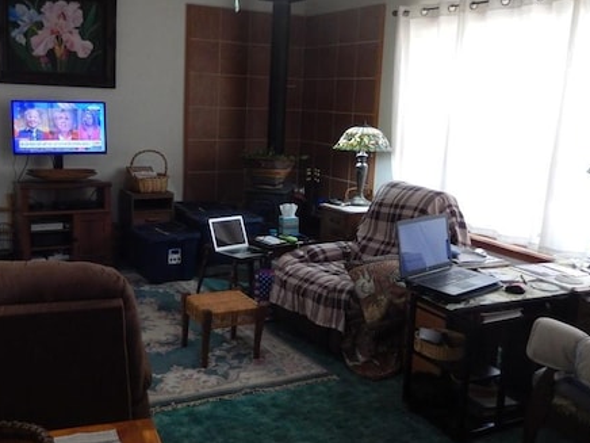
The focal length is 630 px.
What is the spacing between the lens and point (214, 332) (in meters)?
3.77

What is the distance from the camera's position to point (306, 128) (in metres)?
5.92

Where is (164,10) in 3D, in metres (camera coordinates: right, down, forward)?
(-1.11, -1.80, 5.27)

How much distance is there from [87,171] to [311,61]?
7.58 ft

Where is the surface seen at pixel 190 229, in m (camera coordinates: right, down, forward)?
(-0.84, 0.06, 5.01)

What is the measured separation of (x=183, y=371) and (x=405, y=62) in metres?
2.77

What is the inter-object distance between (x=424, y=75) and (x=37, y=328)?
3478 millimetres

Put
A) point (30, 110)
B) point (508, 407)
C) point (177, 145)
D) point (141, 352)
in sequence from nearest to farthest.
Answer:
point (141, 352), point (508, 407), point (30, 110), point (177, 145)

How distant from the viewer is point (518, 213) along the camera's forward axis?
153 inches

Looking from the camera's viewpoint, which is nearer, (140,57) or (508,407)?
(508,407)

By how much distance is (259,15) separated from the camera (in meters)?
5.69

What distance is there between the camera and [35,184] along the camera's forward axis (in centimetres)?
461

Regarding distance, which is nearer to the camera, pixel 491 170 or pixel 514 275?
pixel 514 275

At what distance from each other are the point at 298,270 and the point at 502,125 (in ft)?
5.16

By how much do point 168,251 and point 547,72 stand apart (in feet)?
9.35

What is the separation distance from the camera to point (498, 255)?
400 cm

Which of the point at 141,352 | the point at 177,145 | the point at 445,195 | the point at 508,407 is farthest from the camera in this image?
the point at 177,145

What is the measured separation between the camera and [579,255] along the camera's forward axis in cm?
358

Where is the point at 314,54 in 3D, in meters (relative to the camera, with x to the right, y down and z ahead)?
(0.18, -1.54, 5.76)

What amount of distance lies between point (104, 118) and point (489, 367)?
3.48 metres

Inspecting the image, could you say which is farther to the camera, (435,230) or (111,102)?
(111,102)

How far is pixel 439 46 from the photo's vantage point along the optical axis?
436 centimetres

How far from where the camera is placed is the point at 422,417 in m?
2.87
